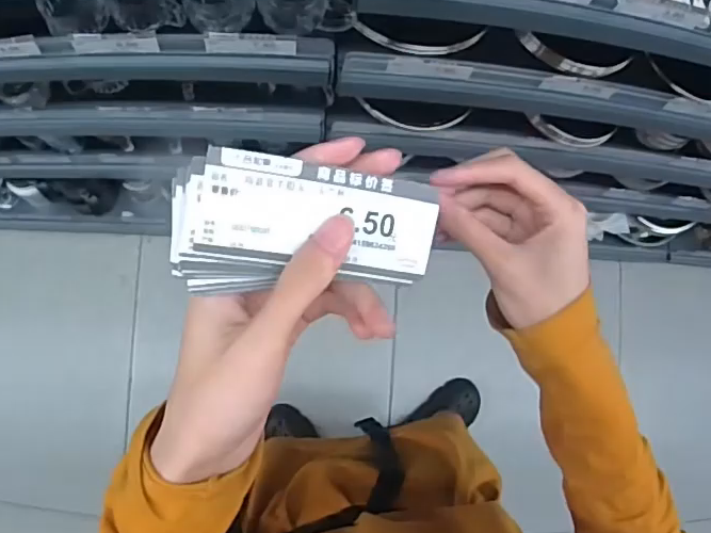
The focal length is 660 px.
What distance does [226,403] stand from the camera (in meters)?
0.256

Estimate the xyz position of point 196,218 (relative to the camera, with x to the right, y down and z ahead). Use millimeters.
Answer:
(-61, -18, 245)

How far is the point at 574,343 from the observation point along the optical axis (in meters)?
0.355

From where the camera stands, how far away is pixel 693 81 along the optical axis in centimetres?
81.1

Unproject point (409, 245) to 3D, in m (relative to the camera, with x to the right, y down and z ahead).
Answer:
(0.023, -0.009, 0.279)

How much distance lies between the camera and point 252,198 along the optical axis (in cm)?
25.2

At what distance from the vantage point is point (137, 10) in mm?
669

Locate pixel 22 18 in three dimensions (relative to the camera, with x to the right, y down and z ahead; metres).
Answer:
(-0.373, -0.296, 0.650)

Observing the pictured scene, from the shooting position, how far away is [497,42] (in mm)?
774

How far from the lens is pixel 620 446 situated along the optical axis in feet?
1.202

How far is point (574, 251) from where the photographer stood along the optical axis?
349mm

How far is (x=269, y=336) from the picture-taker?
0.254 meters
